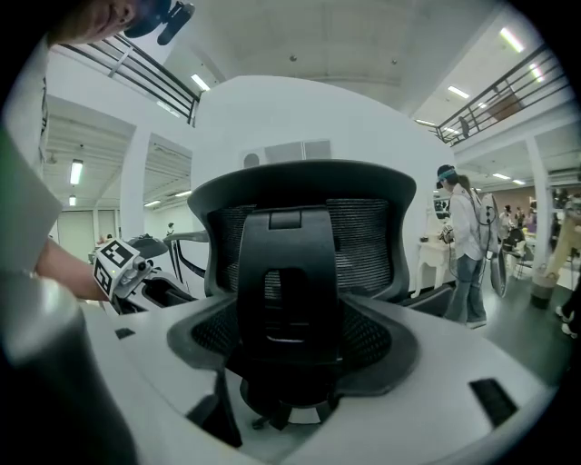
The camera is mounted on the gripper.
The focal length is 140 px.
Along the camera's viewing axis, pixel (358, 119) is 127 centimeters out.
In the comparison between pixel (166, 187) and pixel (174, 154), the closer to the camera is pixel (174, 154).
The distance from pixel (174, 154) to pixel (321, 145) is 275 centimeters.
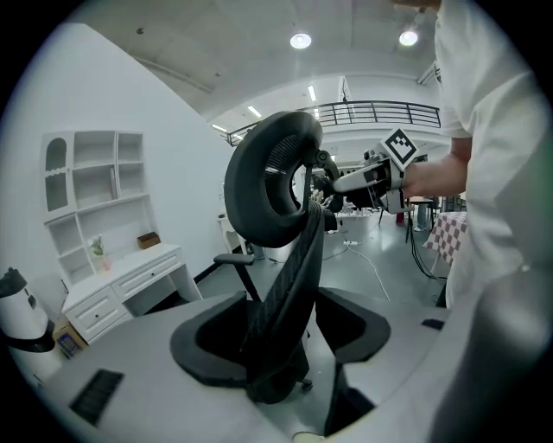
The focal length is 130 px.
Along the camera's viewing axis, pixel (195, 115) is 155 centimeters out.
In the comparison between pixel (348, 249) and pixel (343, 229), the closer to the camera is pixel (348, 249).
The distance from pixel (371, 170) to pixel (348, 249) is 214 centimeters.
